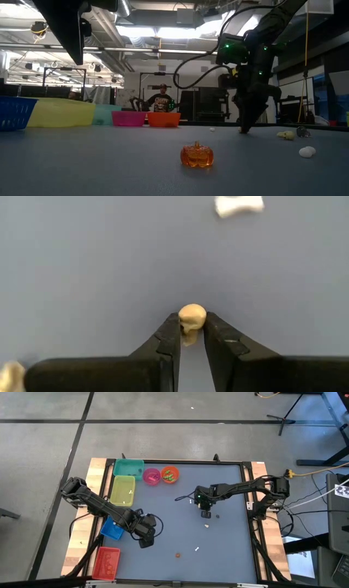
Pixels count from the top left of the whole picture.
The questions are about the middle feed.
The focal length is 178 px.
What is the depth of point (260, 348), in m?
0.063
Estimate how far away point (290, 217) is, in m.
0.099
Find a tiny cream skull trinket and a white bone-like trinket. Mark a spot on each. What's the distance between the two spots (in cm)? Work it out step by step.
Tiny cream skull trinket: at (191, 319), depth ≈ 9.5 cm
White bone-like trinket: at (238, 204), depth ≈ 9.8 cm
Gap in the image plane ≈ 6.8 cm
Depth gap = 9.8 - 9.5 = 0.3 cm
Distance = sqrt(gap in the image plane^2 + depth gap^2) = sqrt(6.8^2 + 0.3^2) = 6.8 cm
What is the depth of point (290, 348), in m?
0.106
